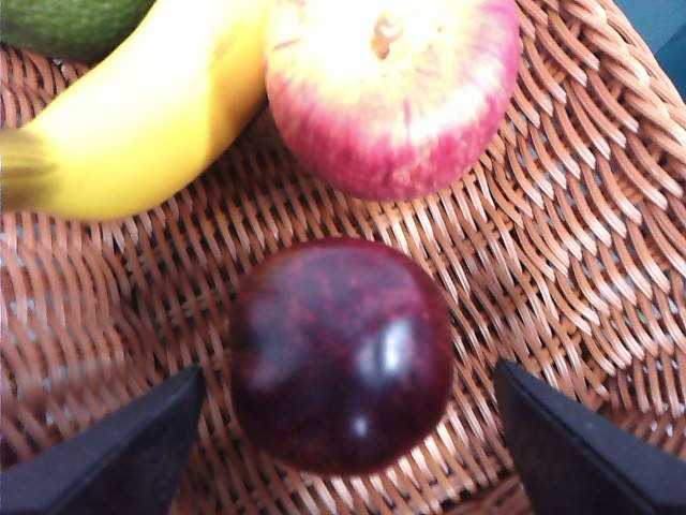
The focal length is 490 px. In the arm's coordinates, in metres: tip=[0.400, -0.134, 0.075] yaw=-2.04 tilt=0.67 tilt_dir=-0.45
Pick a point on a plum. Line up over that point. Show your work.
Plum: at (340, 354)
Where the gripper would land: (355, 375)
Gap right in the image ~ -0.002 m
Gap up in the image ~ 0.002 m
Image right, in the arm's axes = (cos(yaw), sin(yaw)) = (cos(-2.04), sin(-2.04)) = (-0.452, -0.892)
Image up, in the arm's axes = (-sin(yaw), cos(yaw)) = (0.892, -0.452)
Move = gap right * image right + gap up * image up = -0.002 * (-0.452, -0.892) + 0.002 * (0.892, -0.452) = (0.003, 0.001) m
Target = tip + move = (0.400, -0.134) + (0.003, 0.001) = (0.403, -0.133) m
Length of the move = sqrt(0.003**2 + 0.001**2) = 0.003 m
Lined up to begin with (within 0.02 m)? 0.003 < 0.02, so yes
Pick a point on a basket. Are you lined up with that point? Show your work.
Basket: at (556, 259)
Where the gripper would land: (355, 375)
Gap right in the image ~ 0.068 m
Gap up in the image ~ 0.039 m
Image right, in the arm's axes = (cos(yaw), sin(yaw)) = (cos(-2.04), sin(-2.04)) = (-0.452, -0.892)
Image up, in the arm's axes = (-sin(yaw), cos(yaw)) = (0.892, -0.452)
Move = gap right * image right + gap up * image up = 0.068 * (-0.452, -0.892) + 0.039 * (0.892, -0.452) = (0.004, -0.078) m
Target = tip + move = (0.400, -0.134) + (0.004, -0.078) = (0.404, -0.212) m
Length of the move = sqrt(0.004**2 + (-0.078)**2) = 0.078 m
Lined up (within 0.02 m)? 0.078 >= 0.02, so no
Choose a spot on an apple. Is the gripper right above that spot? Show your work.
Apple: at (390, 92)
Where the gripper would land: (355, 375)
Gap right in the image ~ 0.010 m
Gap up in the image ~ 0.062 m
Image right, in the arm's axes = (cos(yaw), sin(yaw)) = (cos(-2.04), sin(-2.04)) = (-0.452, -0.892)
Image up, in the arm's axes = (-sin(yaw), cos(yaw)) = (0.892, -0.452)
Move = gap right * image right + gap up * image up = 0.010 * (-0.452, -0.892) + 0.062 * (0.892, -0.452) = (0.051, -0.037) m
Target = tip + move = (0.400, -0.134) + (0.051, -0.037) = (0.451, -0.171) m
Length of the move = sqrt(0.051**2 + (-0.037)**2) = 0.063 m
Lined up (within 0.02 m)? 0.063 >= 0.02, so no
